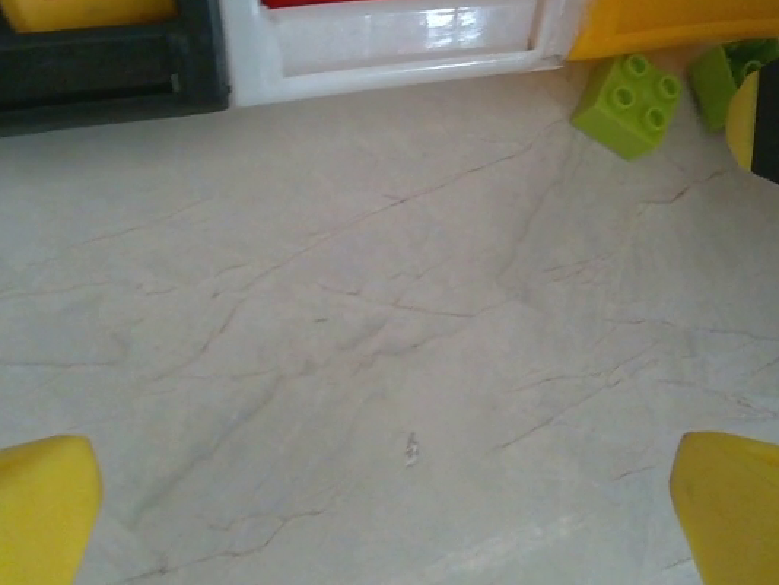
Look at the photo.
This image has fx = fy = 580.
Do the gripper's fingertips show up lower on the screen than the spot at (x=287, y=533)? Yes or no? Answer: no
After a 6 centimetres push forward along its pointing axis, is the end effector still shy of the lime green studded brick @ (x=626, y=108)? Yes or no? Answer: yes
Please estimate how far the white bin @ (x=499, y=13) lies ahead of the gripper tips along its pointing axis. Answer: 0.138 metres
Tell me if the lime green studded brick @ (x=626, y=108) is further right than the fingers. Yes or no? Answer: yes
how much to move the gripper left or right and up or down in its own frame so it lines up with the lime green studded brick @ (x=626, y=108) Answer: 0.095 metres right, 0.024 metres up
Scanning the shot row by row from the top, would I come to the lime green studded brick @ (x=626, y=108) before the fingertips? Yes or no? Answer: yes
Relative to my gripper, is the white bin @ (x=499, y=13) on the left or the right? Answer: right
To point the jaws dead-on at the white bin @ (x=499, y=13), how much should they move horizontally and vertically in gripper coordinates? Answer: 0.040 metres right, 0.059 metres up
